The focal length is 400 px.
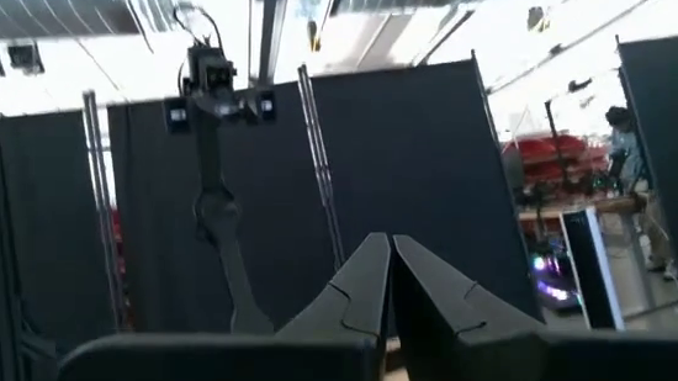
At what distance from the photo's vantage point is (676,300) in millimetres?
2663

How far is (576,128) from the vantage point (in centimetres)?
364.7

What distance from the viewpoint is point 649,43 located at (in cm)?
212.6

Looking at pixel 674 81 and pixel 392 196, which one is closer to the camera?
pixel 392 196

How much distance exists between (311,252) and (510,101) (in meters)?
3.234

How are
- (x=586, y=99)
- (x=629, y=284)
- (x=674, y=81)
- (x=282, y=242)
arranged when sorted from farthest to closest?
(x=586, y=99)
(x=629, y=284)
(x=674, y=81)
(x=282, y=242)

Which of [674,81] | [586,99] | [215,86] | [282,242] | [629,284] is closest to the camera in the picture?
[215,86]

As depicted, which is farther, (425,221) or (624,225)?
(624,225)

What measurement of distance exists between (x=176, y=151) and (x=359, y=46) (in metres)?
2.149

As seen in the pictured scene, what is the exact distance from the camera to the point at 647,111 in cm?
208.3

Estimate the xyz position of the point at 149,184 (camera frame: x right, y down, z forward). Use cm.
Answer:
(-79.4, -2.6, 170.4)

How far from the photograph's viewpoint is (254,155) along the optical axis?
172.7cm

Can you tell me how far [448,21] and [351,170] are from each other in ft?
7.499

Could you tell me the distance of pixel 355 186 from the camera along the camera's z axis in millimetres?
1775

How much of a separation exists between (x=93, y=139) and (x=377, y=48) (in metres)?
2.507

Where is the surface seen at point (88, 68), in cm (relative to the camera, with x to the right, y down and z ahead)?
(-193.3, -94.2, 312.0)

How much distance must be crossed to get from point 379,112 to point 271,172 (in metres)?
0.553

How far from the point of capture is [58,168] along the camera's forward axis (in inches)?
65.80

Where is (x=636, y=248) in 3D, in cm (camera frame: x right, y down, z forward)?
(234.4, 45.6, 304.7)

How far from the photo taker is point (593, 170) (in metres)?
3.535

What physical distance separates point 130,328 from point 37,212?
60.4 centimetres

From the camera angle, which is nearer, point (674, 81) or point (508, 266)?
point (508, 266)

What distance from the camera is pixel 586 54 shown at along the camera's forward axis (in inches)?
143.14
